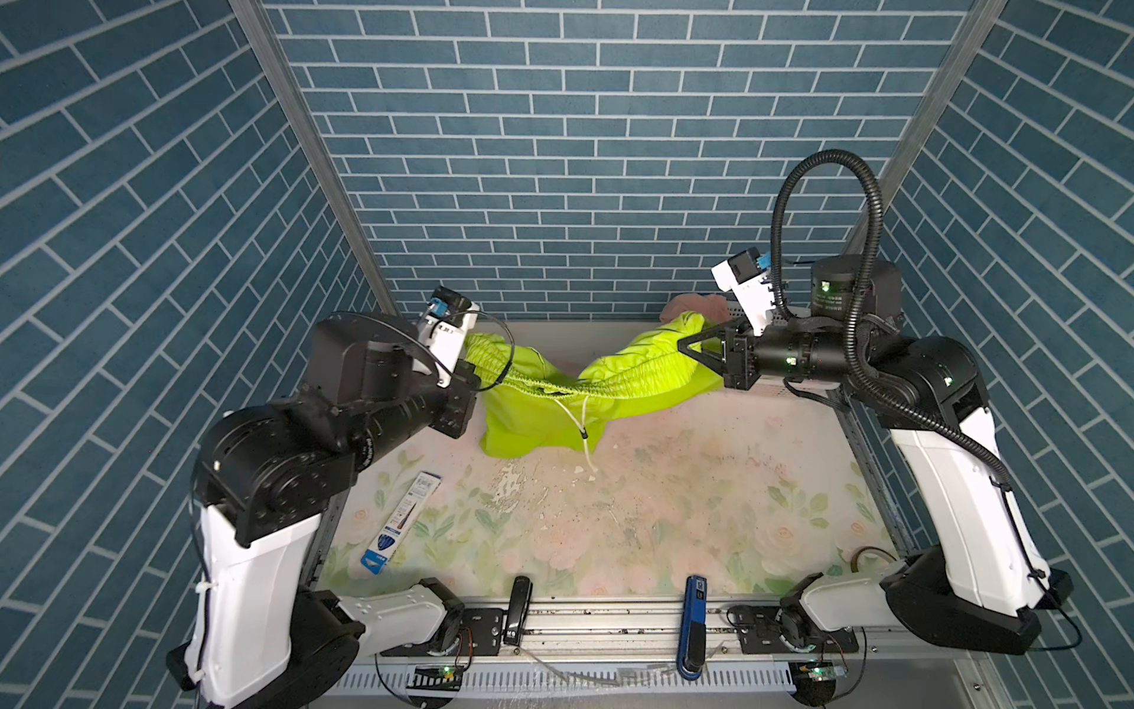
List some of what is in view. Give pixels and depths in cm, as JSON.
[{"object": "blue black handheld device", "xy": [693, 626], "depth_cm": 74.1}]
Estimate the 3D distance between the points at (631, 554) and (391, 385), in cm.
65.5
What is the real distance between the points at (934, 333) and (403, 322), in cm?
94.7
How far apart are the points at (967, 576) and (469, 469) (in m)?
0.829
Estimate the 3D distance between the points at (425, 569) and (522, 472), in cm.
25.7
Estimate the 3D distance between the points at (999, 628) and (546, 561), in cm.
65.0
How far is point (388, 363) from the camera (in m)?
0.330
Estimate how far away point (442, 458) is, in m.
0.976
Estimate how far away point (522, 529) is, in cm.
87.5
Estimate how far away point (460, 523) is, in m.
0.883
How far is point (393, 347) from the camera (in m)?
0.328
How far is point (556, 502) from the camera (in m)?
0.908
